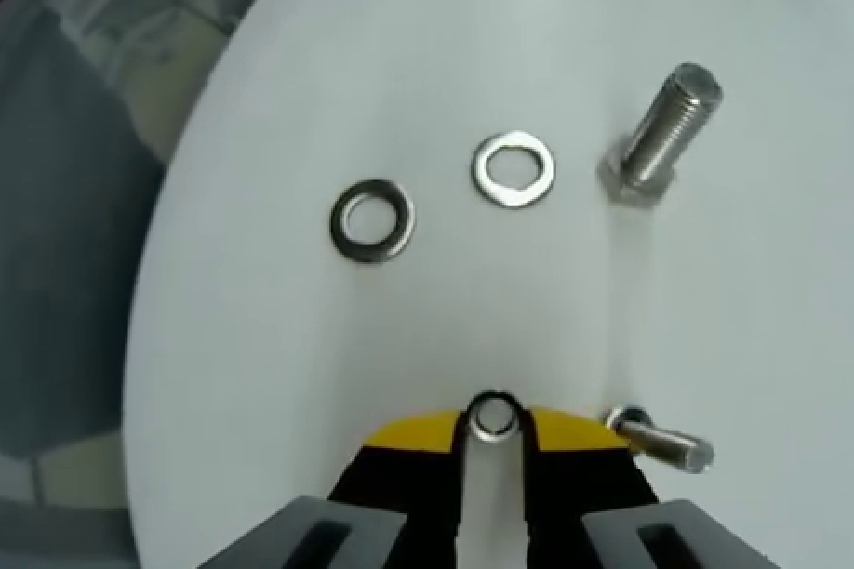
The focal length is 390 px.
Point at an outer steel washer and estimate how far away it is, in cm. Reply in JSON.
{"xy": [514, 198], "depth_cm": 15.7}
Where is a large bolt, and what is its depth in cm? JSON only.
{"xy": [639, 166], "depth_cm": 13.9}
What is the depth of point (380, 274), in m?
0.15
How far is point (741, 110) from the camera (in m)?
0.18
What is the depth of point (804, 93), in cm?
18.8
